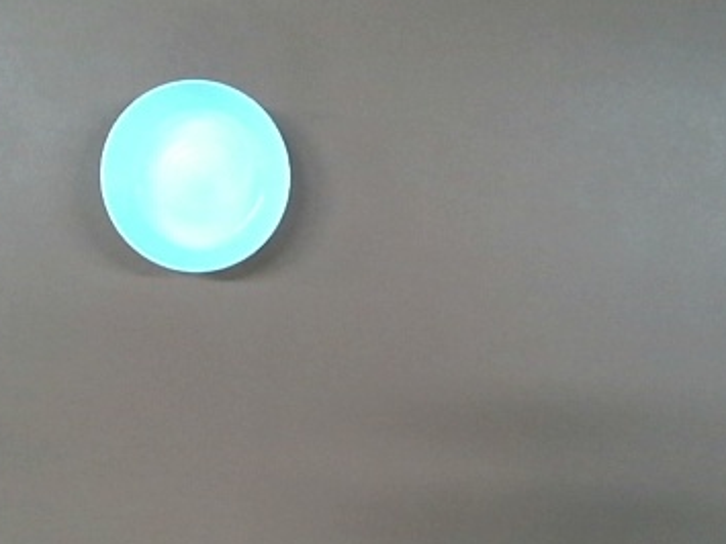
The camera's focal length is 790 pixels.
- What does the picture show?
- A round, light turquoise dish sits on a plain grey-brown surface, seen from above.
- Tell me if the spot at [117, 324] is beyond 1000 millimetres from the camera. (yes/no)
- no
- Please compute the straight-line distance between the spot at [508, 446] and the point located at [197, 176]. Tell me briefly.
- Approximately 288 millimetres.
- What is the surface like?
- It is a plain, smooth grey-brown surface.
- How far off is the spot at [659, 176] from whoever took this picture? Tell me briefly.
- 570 millimetres from the camera.
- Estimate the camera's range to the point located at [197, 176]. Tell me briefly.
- Close to 526 millimetres.
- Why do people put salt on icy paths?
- Salt lowers the freezing point of water, which helps the ice melt.
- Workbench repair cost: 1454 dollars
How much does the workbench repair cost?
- The workbench repair costs 1454 dollars.
